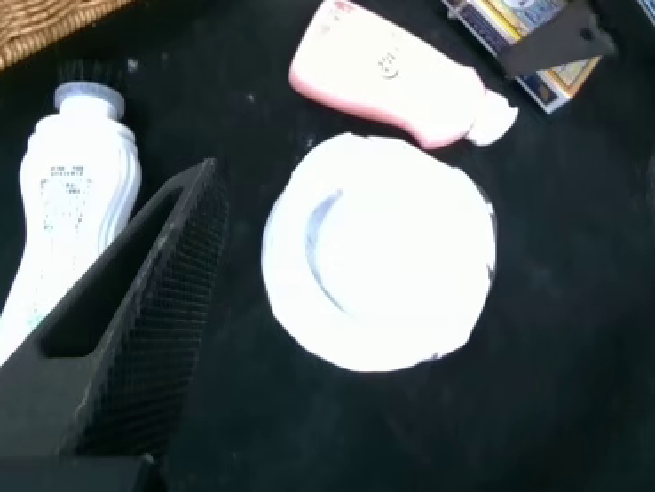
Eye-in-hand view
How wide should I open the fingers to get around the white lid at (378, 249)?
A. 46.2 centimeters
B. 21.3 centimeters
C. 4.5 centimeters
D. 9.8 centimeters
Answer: D
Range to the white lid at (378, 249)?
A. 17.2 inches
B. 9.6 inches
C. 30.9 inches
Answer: B
